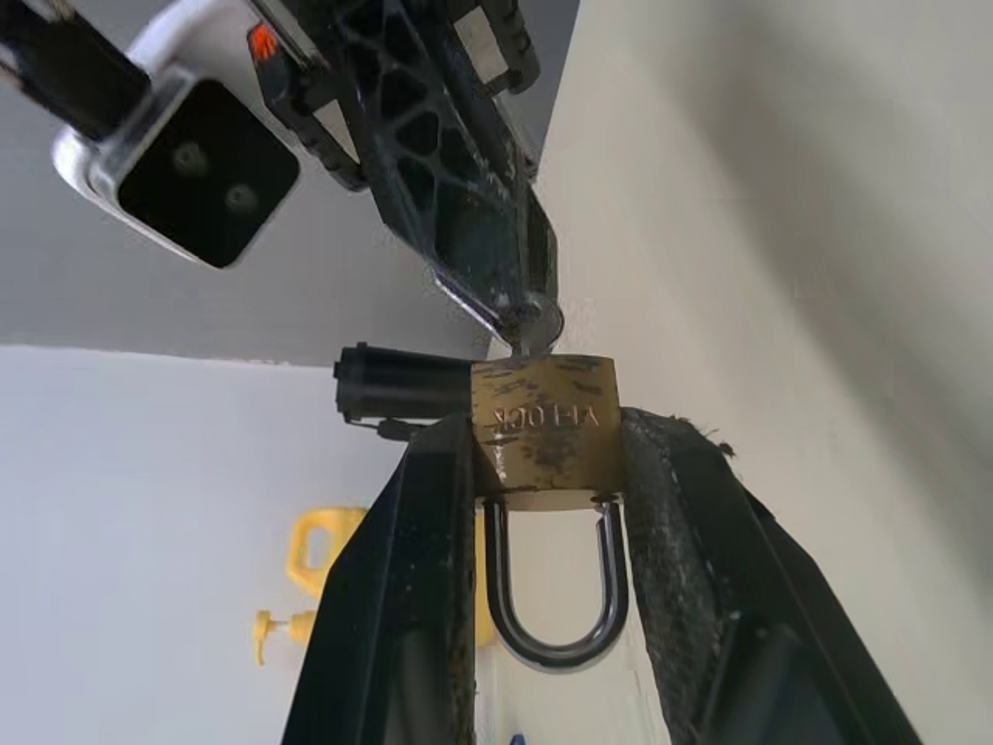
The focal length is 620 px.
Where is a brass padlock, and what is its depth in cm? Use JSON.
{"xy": [546, 412], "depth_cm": 9.8}
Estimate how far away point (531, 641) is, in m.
0.096
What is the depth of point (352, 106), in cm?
12.5
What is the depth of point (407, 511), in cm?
7.2
